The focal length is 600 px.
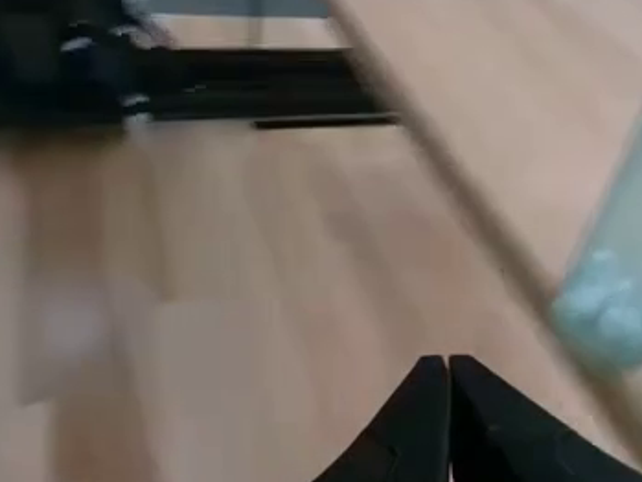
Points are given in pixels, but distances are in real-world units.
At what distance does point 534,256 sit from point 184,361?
190 mm

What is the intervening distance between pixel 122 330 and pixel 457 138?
0.630 feet

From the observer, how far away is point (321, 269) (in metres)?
0.332

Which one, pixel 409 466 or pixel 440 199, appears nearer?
pixel 409 466

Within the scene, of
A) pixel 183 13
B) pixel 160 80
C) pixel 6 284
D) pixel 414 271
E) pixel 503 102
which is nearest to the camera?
pixel 503 102

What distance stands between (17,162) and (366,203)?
0.208 meters

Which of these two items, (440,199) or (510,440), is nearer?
(510,440)

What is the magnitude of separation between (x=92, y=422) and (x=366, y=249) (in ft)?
0.556

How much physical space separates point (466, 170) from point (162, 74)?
335 millimetres

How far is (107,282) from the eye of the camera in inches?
12.23

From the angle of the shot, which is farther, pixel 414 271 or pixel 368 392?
pixel 414 271

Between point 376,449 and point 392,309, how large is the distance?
0.249 m

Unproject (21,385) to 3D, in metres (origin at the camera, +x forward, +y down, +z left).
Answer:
(0.262, 0.061, 0.123)

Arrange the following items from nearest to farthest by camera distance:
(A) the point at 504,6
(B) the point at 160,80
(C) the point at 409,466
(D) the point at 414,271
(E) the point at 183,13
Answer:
(C) the point at 409,466
(A) the point at 504,6
(D) the point at 414,271
(B) the point at 160,80
(E) the point at 183,13

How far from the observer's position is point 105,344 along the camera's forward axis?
0.282 m

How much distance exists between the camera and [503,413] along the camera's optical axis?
7.6 centimetres

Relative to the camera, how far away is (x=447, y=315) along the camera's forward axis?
31.5 centimetres

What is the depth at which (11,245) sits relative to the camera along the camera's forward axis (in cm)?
32.5

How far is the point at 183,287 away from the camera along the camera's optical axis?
0.313 meters

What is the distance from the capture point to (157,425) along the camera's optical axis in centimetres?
25.2

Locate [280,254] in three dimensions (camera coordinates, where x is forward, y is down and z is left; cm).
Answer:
(33.8, 0.8, 2.1)

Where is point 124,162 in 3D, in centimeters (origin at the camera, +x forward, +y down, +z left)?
(38.9, -4.7, 11.9)

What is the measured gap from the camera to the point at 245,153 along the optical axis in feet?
1.349
